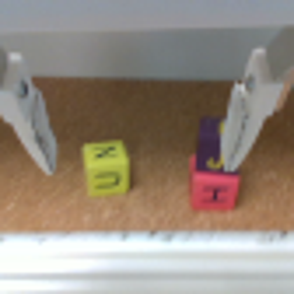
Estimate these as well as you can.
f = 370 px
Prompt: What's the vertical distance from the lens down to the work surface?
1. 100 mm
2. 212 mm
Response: 2

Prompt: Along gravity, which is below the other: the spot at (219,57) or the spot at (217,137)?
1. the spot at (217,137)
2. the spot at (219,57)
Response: 2

